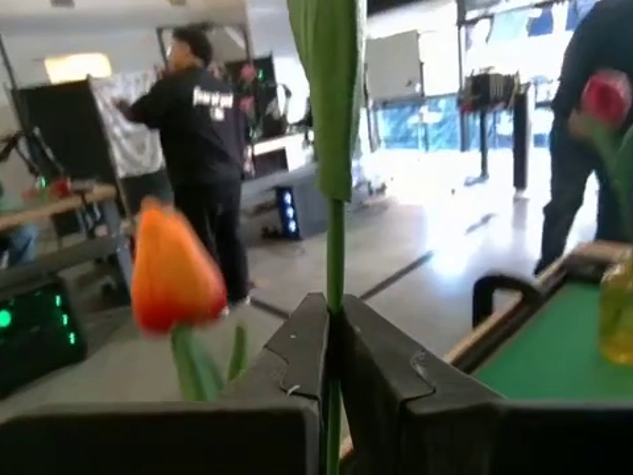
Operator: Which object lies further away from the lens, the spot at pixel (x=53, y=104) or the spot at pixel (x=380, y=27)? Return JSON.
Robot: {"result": "spot at pixel (x=380, y=27)"}
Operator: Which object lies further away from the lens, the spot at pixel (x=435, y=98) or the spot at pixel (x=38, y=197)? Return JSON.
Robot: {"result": "spot at pixel (x=435, y=98)"}
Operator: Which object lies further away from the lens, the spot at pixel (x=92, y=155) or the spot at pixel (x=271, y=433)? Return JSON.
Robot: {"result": "spot at pixel (x=92, y=155)"}
